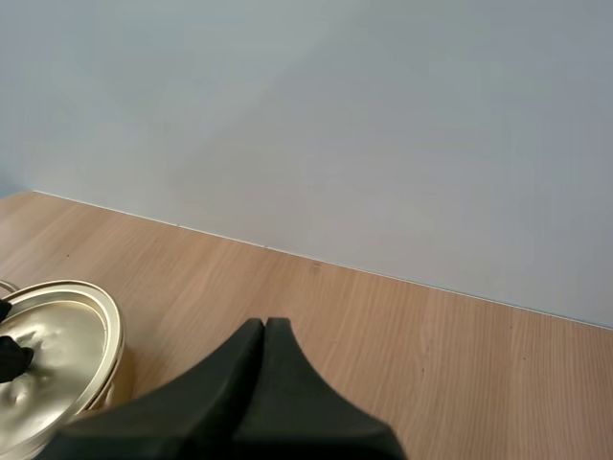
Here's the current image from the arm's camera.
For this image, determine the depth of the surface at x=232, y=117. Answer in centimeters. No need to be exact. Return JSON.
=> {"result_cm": 35}
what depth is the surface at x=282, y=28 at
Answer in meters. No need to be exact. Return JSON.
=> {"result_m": 0.27}
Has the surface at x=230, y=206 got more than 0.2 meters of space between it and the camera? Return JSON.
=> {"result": true}
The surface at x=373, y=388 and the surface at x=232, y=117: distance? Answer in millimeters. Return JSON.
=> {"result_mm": 283}
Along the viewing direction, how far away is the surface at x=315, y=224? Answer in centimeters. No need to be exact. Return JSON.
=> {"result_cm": 41}
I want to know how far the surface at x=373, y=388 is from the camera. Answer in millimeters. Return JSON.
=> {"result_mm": 338}
